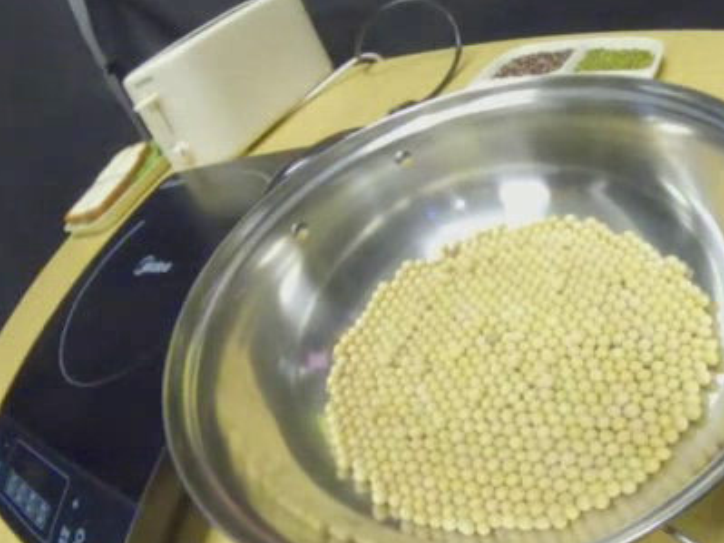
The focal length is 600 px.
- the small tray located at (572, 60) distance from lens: 18 inches
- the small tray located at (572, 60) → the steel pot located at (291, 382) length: 15 inches
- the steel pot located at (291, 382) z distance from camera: 11 inches
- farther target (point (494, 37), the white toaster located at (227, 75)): point (494, 37)
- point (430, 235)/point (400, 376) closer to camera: point (400, 376)
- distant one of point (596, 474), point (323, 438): point (323, 438)
